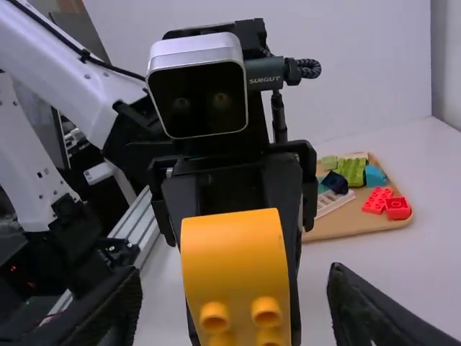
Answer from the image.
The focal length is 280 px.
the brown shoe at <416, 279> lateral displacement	Not in the image.
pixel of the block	<233, 253>
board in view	Y.
